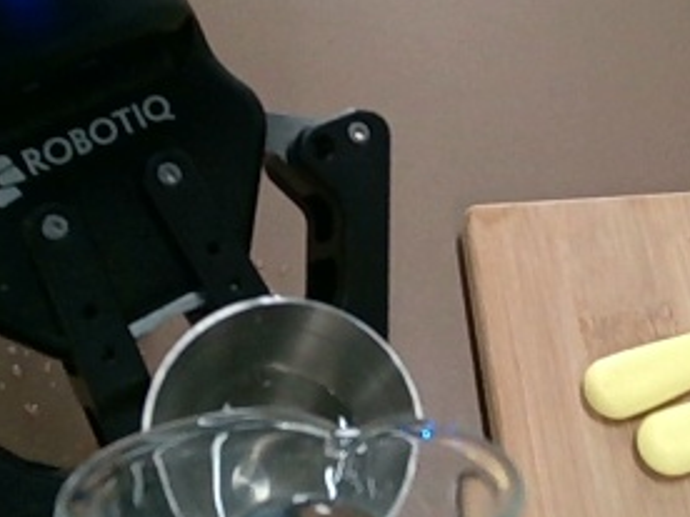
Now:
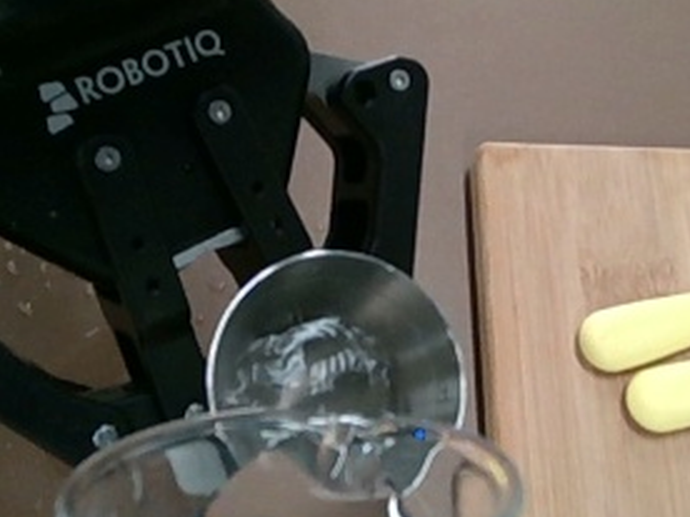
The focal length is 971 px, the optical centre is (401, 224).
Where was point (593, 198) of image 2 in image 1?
[585, 249]
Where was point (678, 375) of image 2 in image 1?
[688, 416]
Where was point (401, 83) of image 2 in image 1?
[360, 136]
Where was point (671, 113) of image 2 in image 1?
[655, 161]
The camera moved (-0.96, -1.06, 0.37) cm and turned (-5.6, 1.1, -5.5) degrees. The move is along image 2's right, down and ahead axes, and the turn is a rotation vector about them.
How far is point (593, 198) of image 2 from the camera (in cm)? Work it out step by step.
Match in image 1: (585, 249)
Lens distortion: small
Corrected for the turn = (585, 249) rotated by (5.6, -1.1, 5.5) degrees = (567, 171)
Shift in y = 171 - 198 = -27 px
Pixels from centre = 171 - 224 = -53 px
Depth = (focal length · move down - pixels from centre · move ahead) / shift = (971 · (-1.06) - (-53) · 0.37) / (-27) = (-1029.26 - (-19.61)) / (-27) = -1009.65 / (-27) = 37.4 cm
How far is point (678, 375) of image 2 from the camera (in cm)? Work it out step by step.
Match in image 1: (688, 416)
Lens distortion: small
Corrected for the turn = (688, 416) rotated by (5.6, -1.1, 5.5) degrees = (649, 343)
Shift in y = 343 - 375 = -32 px
Pixels from centre = 343 - 224 = 119 px
Depth = (focal length · move down - pixels from centre · move ahead) / shift = (971 · (-1.06) - 119 · 0.37) / (-32) = (-1029.26 - 44.03) / (-32) = -1073.29 / (-32) = 33.5 cm
